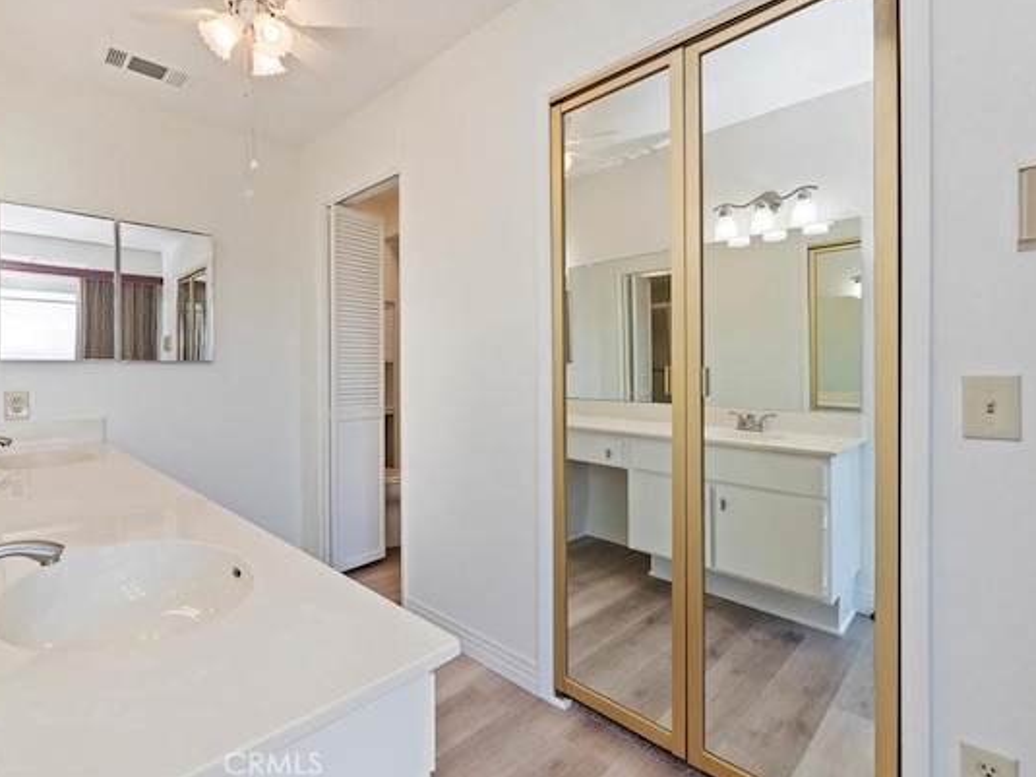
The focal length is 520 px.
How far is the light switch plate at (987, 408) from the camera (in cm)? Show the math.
Edge pixels: (991, 375), (991, 440)
Actual size ≈ 12.9 cm
Apparent size = 440 − 375 = 65 px
Depth = focal length × actual size ÷ apparent size = 520 × 12.9 ÷ 65 = 103.2 cm
